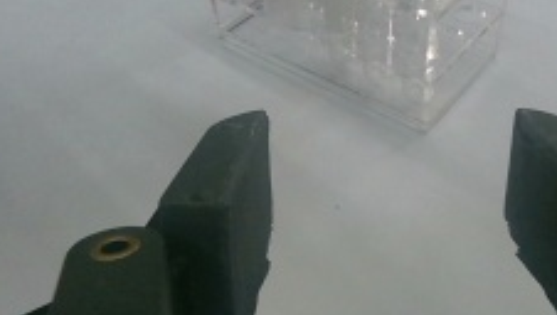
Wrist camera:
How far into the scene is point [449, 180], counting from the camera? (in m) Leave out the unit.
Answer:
0.248
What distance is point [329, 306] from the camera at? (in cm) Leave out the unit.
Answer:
21.3
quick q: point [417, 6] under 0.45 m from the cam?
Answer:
Yes.
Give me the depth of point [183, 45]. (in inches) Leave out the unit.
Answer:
13.6
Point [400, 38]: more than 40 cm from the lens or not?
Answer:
No.
